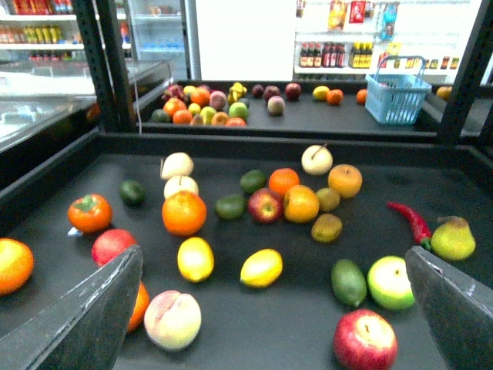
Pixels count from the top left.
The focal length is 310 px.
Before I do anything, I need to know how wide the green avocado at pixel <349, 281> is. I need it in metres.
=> Approximately 0.058 metres.
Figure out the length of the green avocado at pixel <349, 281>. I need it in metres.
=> Approximately 0.084 metres.
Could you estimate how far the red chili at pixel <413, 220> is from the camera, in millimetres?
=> Approximately 710 millimetres.
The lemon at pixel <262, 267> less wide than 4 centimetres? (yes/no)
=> No.
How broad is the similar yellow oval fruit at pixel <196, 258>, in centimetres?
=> Approximately 7.1 centimetres.
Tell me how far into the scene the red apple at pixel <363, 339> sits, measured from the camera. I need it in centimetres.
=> Approximately 40.5 centimetres.
